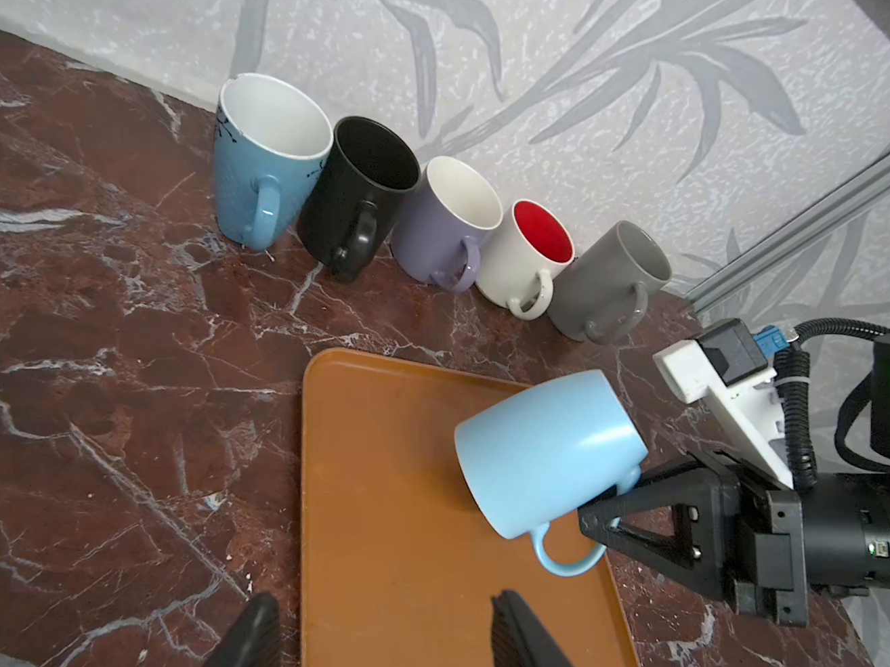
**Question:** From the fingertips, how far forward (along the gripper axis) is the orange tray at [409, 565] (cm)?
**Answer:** About 16.2 cm along the axis.

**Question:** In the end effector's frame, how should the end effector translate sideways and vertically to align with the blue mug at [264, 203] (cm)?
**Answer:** It's 7.7 cm left and 3.8 cm up.

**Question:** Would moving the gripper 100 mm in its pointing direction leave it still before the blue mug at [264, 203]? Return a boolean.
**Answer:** True

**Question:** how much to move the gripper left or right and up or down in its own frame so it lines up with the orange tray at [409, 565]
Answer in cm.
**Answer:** It's 1.9 cm right and 17.4 cm down.

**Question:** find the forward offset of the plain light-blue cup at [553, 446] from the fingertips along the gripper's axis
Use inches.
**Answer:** Close to 6.6 in.

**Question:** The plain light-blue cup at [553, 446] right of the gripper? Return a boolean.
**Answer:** True

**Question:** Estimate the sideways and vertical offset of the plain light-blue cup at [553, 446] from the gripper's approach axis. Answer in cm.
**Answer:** It's 10.7 cm right and 8.6 cm down.

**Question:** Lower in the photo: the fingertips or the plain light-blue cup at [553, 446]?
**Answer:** The fingertips are lower in the photo.

